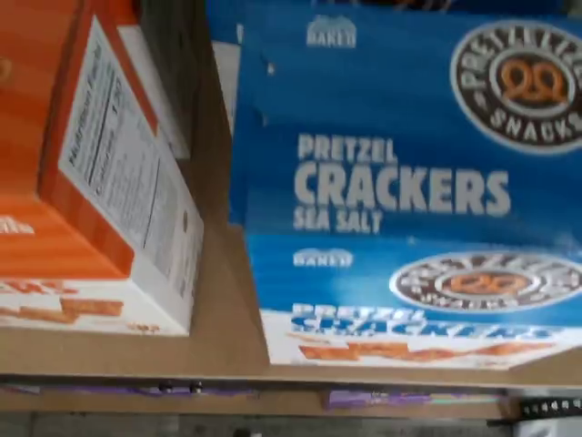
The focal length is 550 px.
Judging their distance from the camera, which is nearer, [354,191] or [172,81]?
[354,191]

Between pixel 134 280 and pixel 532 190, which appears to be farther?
pixel 134 280

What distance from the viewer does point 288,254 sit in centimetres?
14.7

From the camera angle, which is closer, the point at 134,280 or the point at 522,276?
the point at 522,276

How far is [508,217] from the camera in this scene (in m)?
0.134

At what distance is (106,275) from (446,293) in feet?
0.403

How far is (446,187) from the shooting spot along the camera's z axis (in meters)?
0.135

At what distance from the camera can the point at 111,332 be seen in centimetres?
32.8

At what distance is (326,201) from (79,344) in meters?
0.254

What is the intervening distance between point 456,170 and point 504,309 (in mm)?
73

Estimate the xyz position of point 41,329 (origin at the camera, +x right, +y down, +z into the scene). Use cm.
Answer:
(-15.6, 6.1, 33.5)

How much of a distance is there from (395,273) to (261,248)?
42 mm

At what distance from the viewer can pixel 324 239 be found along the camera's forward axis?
0.136 m

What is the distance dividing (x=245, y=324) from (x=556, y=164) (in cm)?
23.5

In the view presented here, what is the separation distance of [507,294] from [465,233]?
0.051 m

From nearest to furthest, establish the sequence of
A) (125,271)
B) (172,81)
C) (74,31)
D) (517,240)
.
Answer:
(517,240), (74,31), (125,271), (172,81)

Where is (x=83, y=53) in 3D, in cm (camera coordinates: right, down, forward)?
(-6.2, -5.0, 15.8)

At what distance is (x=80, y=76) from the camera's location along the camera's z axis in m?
0.158

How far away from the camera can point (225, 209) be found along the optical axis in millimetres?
362

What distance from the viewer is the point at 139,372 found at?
12.91 inches

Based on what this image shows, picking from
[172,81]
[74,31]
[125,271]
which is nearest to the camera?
[74,31]

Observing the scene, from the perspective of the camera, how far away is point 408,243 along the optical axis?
137 millimetres

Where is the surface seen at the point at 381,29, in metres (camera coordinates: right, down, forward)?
(0.023, -0.054, 0.150)
